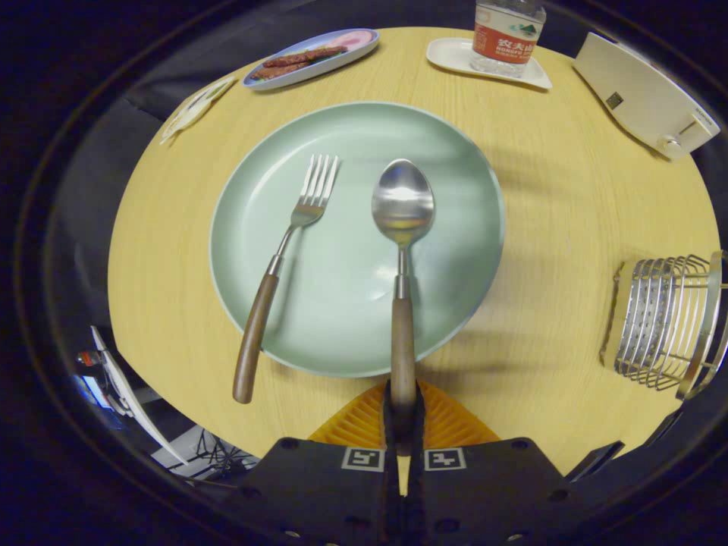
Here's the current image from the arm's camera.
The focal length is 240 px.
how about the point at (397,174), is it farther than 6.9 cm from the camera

yes

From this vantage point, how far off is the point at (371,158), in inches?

6.2 in

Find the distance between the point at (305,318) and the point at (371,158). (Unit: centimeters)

13.7 cm

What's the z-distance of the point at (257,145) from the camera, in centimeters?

15.8 cm

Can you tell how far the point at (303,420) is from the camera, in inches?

6.6 in

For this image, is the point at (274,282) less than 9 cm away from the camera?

no

